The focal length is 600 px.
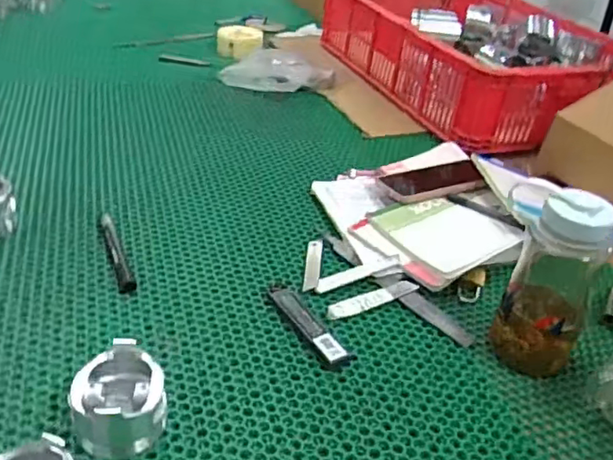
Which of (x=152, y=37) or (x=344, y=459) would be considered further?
(x=152, y=37)

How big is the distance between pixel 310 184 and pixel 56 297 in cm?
37.2

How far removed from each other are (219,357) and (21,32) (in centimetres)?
101.3

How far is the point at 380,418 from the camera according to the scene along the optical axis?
0.527 meters

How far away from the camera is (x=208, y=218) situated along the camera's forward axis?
761mm

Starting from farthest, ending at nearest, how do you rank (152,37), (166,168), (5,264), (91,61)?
(152,37) > (91,61) > (166,168) > (5,264)

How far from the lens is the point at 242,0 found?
1.681m

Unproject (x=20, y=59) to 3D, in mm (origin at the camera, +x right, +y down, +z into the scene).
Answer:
(-546, -325, 1155)

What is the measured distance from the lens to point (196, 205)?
780 millimetres

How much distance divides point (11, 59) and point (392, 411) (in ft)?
3.314

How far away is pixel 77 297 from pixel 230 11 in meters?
1.135

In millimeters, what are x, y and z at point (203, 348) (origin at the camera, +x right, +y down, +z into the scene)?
(-98, 114, 576)

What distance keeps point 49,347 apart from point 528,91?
2.441 feet

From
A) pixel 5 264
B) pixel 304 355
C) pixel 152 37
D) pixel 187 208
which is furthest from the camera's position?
pixel 152 37

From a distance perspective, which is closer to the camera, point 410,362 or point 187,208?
point 410,362

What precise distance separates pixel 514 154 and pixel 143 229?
0.579 m

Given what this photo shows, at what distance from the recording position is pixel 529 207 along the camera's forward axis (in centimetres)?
54.4

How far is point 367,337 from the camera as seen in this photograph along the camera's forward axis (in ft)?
1.992

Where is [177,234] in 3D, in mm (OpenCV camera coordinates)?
(-154, 5, 723)

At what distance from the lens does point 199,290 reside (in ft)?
2.110

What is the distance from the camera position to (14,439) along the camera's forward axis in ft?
1.564

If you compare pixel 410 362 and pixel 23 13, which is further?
pixel 23 13

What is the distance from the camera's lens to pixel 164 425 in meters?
0.497
